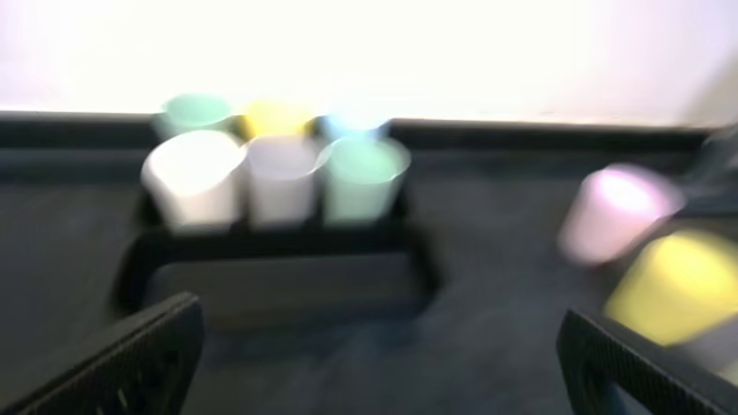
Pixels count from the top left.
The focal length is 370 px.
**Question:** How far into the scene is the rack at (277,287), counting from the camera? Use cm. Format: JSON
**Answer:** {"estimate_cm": 35.1}

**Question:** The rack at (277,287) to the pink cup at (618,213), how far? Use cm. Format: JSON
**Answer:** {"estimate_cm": 35.5}

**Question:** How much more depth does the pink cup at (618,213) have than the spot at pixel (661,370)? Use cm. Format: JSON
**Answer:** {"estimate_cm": 32.0}

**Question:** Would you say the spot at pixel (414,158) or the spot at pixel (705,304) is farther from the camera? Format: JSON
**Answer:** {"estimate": "spot at pixel (414,158)"}

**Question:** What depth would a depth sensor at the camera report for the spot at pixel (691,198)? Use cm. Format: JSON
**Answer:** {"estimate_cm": 56.5}

